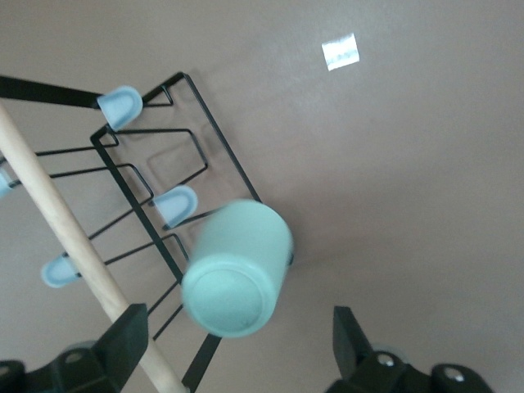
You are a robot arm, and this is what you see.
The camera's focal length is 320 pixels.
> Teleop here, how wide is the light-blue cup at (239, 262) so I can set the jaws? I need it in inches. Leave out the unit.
2.6
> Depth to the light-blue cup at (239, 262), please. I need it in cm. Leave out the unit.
20.5
